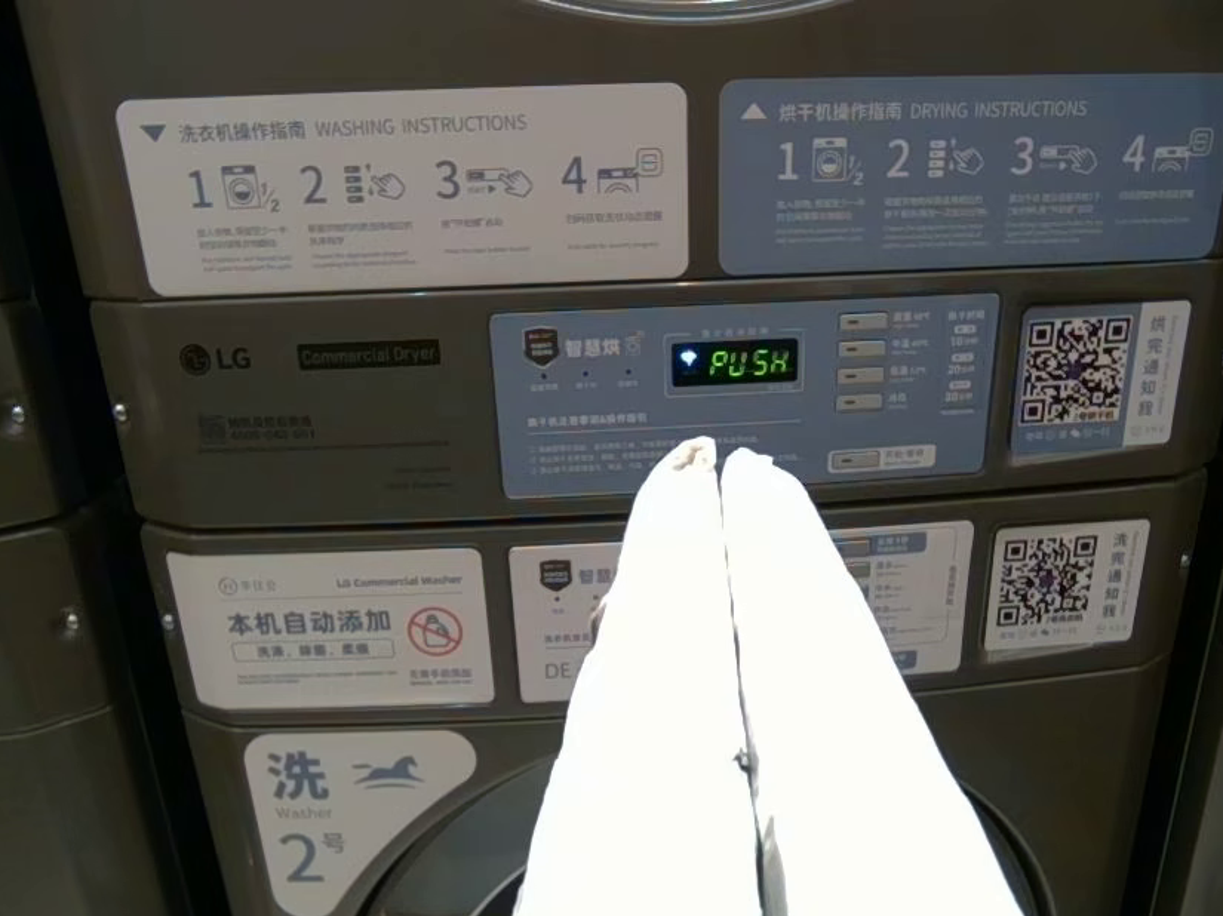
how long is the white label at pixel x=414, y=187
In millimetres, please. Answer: Probably 278mm.
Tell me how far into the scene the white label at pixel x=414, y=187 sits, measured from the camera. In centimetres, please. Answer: Close to 49.0cm.
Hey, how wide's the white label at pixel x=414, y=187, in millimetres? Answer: Something like 94mm.
